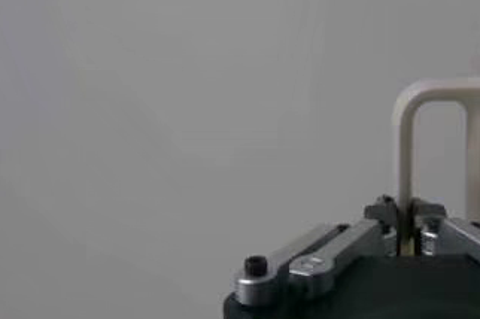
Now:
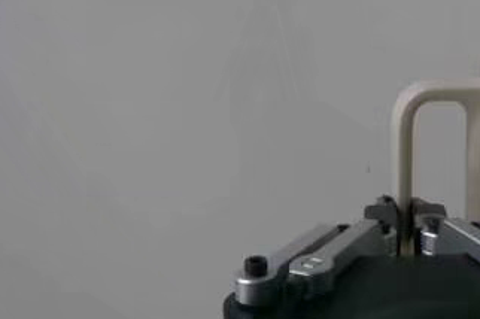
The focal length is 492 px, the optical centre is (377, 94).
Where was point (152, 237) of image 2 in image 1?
out of view
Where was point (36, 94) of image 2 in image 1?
out of view
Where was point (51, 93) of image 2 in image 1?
out of view
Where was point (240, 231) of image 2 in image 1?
out of view
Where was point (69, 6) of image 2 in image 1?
out of view
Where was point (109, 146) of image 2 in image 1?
out of view
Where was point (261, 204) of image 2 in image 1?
out of view
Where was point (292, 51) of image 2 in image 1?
out of view
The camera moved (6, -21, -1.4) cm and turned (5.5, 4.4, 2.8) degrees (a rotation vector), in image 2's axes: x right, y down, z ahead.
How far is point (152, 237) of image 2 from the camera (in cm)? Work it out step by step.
In image 1: out of view, so can't triangulate
Depth ≈ 55.4 cm
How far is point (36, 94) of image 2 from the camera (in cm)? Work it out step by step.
In image 1: out of view, so can't triangulate
Depth ≈ 55.0 cm
